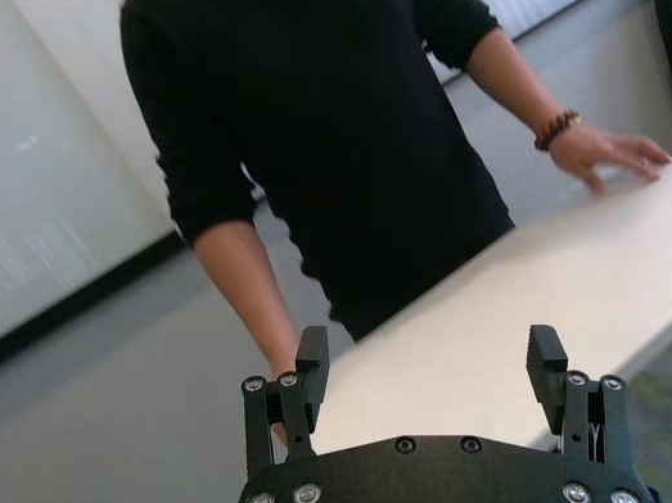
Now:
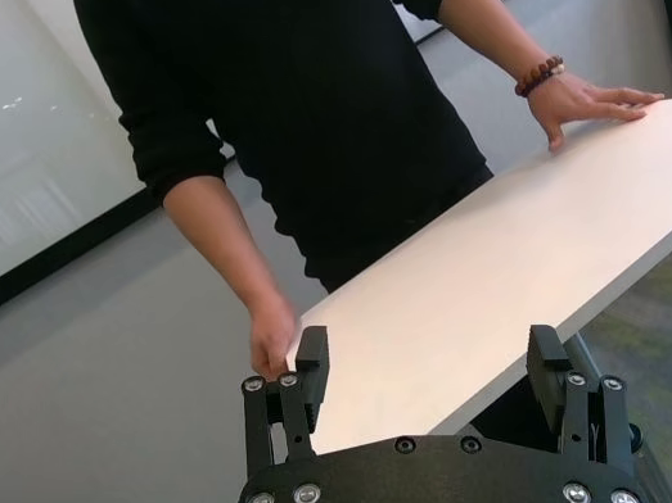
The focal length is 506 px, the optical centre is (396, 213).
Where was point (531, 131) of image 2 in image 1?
[539, 178]
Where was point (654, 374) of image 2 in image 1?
[670, 425]
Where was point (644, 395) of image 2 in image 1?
[660, 448]
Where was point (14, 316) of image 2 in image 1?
[28, 366]
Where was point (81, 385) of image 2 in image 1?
[91, 436]
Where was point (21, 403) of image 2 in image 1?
[29, 455]
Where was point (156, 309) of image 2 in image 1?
[167, 358]
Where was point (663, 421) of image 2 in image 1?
out of view
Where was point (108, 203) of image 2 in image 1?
[124, 253]
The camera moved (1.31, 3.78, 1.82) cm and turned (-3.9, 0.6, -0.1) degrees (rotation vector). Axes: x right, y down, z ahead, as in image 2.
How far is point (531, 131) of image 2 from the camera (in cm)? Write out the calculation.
Same point in image 1: (539, 178)
Lens distortion: small
Without the rotation = (539, 178) rotated by (3.9, -0.6, 0.1) degrees = (534, 144)
Parallax in y = 144 − 131 = 13 px
Pixels from centre = 144 − 213 = -69 px
Depth = (focal length × move down − pixels from centre × move ahead) / parallax = (506 × 3.78 − (-69) × 1.82) / 13 = (1912.68 − (-125.58)) / 13 = 2038.26 / 13 = 156.8 cm
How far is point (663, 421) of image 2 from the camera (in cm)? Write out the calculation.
Same point in image 1: out of view, so can't triangulate
Depth by eye ≈ 116.5 cm
